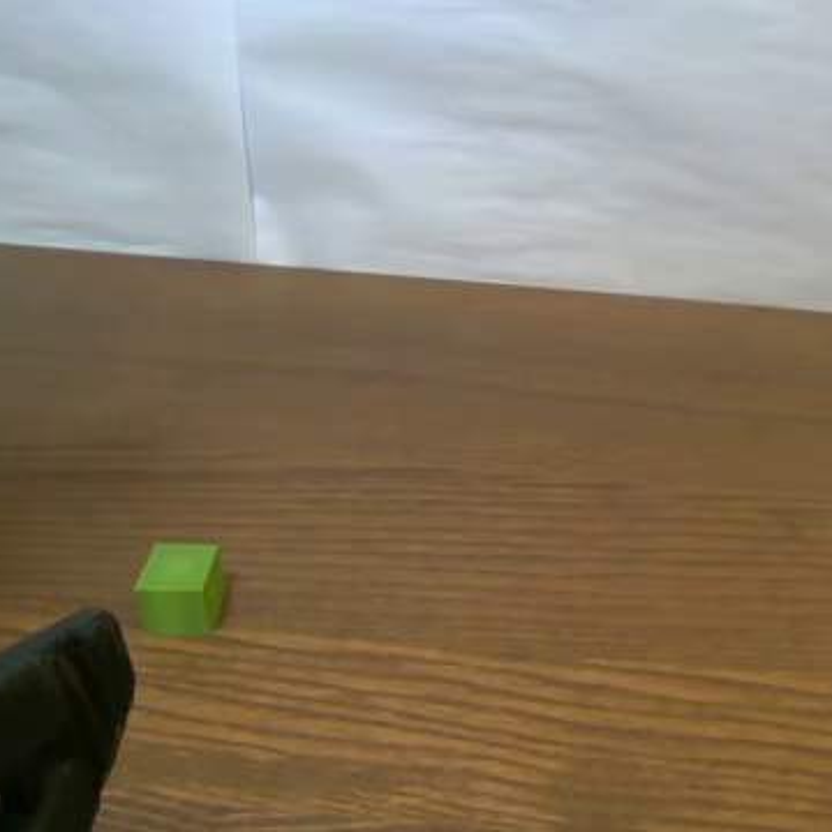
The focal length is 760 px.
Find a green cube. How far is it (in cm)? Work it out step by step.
Pixel: (181, 588)
Opposite edges: (180, 544), (180, 636)
Size in the image = 636 − 544 = 92 px
True size ≈ 3.7 cm
Distance from the camera = focal length × true size / size in the image = 760 × 3.7 / 92 = 30.6 cm
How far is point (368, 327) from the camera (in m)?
0.556
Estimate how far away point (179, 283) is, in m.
0.599
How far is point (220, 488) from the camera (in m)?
0.391
